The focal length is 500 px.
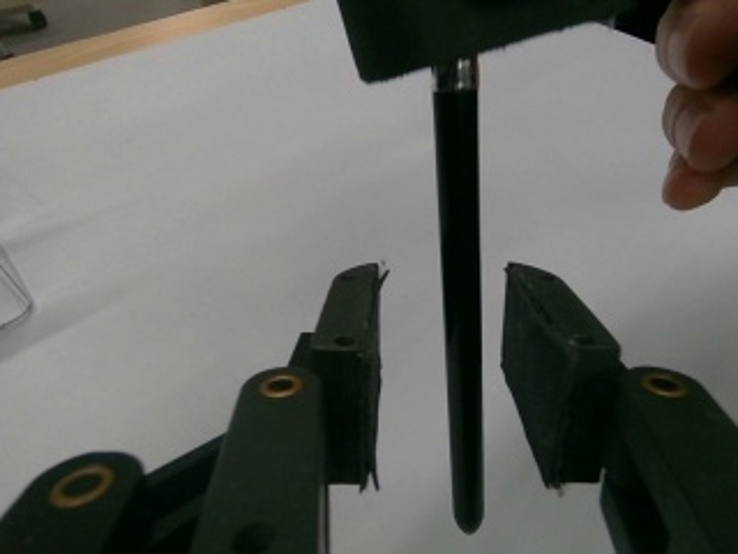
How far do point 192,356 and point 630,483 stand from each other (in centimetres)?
17.3

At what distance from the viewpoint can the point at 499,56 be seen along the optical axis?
0.378 m

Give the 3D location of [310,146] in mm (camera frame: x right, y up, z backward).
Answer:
(-35, 78, -300)

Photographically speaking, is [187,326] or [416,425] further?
[187,326]

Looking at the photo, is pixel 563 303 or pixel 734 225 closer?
pixel 563 303

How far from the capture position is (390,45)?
0.228 ft

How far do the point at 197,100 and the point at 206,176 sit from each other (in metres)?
0.083

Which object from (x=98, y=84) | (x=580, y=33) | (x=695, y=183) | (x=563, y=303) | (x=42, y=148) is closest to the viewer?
(x=563, y=303)

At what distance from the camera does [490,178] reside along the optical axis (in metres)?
0.279

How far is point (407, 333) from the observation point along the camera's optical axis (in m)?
0.211

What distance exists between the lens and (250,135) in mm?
307

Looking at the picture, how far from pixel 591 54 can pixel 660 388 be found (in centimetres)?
39.1

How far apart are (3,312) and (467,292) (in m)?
0.217

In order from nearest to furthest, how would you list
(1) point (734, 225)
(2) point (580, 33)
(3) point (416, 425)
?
(3) point (416, 425) → (1) point (734, 225) → (2) point (580, 33)

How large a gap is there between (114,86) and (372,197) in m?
0.210

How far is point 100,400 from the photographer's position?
192 millimetres

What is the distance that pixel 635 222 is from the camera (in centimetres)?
25.5

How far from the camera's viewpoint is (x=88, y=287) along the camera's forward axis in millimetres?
229

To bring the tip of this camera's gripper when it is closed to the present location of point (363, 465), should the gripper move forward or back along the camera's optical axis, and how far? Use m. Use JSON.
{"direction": "back", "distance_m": 0.030}

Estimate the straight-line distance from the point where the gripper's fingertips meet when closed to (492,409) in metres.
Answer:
0.093

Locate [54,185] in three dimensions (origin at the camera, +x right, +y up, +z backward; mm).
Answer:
(-170, 49, -276)

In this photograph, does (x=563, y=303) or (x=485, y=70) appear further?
(x=485, y=70)

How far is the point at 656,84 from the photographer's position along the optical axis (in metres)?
0.352

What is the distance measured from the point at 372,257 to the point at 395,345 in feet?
0.166

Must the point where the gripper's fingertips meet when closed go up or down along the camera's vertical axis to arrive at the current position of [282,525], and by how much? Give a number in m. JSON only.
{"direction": "down", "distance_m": 0.018}

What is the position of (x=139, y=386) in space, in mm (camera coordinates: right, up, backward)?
(-88, -42, -196)

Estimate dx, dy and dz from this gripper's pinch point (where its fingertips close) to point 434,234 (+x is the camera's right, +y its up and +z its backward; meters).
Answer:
(0.018, 0.028, -0.139)
